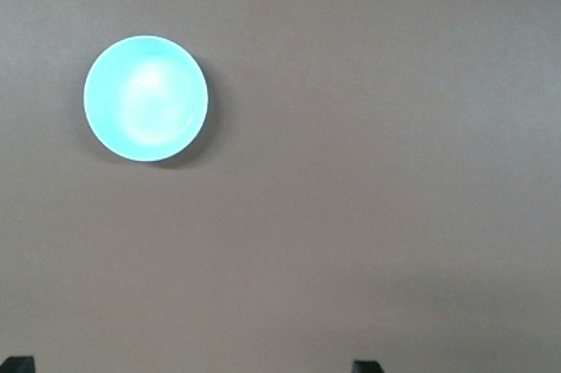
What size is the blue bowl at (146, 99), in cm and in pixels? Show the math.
Actual size ≈ 12.2 cm
Opposite edges: (146, 36), (146, 161)
Size in pixels = 161 - 36 = 125 px
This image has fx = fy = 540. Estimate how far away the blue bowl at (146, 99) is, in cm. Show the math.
Depth = focal length * actual size / size in pixels = 540 * 12.2 / 125 = 52.7 cm
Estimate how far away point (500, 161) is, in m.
0.554
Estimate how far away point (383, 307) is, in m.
0.569
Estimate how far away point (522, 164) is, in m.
0.554
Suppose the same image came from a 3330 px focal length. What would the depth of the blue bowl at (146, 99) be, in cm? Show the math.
Depth = focal length * actual size / size in pixels = 3330 * 12.2 / 125 = 325.0 cm
